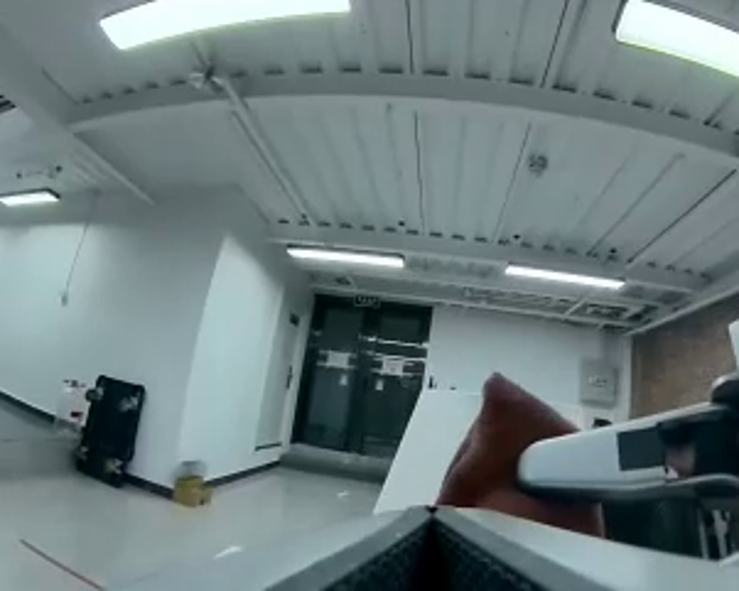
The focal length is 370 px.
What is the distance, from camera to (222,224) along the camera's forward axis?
3369 mm

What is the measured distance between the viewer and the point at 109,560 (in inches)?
61.51

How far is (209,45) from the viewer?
1935 millimetres

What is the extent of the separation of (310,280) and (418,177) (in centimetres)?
276.0

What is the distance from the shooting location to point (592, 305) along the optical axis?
14.424 ft

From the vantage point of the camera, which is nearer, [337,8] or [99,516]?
[337,8]

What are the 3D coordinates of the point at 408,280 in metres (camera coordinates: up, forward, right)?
(0.200, 4.878, 0.514)

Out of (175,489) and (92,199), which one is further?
(92,199)

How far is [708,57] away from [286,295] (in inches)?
175.94

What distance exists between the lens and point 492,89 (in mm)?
1838

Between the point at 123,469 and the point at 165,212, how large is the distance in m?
2.390

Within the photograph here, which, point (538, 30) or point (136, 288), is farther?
point (136, 288)

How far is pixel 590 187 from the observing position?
97.88 inches

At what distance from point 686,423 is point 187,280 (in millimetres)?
3589

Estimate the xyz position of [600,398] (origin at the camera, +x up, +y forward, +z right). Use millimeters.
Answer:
(-1402, 4358, 3158)

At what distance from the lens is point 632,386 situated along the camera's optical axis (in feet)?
14.247

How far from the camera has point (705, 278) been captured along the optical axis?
10.400 ft

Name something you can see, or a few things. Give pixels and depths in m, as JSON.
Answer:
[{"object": "cloth", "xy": [497, 442], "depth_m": 0.184}]
